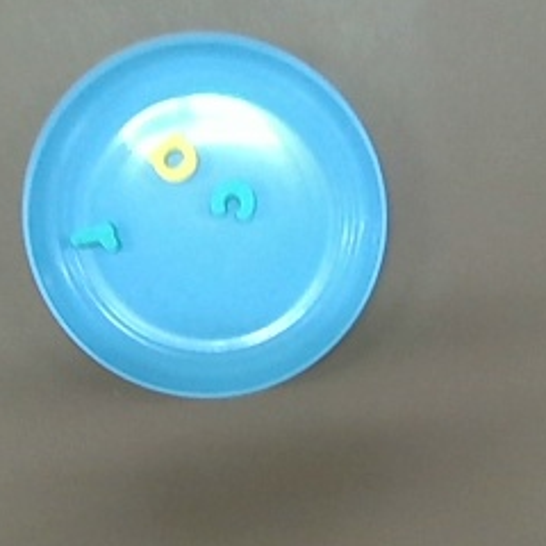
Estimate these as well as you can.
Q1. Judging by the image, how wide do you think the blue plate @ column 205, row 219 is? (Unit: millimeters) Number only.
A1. 196

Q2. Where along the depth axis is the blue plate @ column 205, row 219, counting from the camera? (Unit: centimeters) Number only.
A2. 49.7

